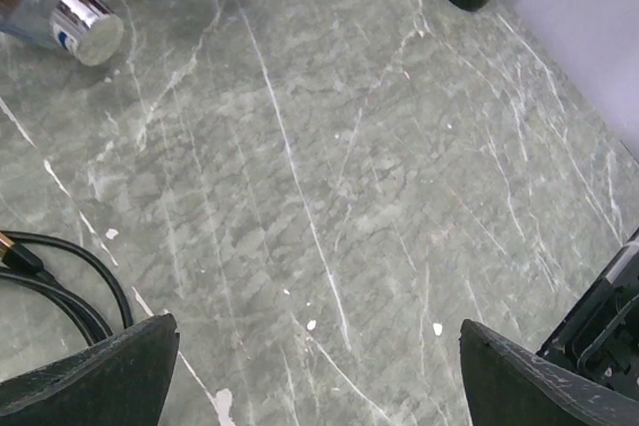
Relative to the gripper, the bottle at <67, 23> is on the left.
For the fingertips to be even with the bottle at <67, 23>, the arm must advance 18.9 cm.
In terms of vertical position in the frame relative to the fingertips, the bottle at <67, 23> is further up.
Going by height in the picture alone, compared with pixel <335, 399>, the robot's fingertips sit higher.
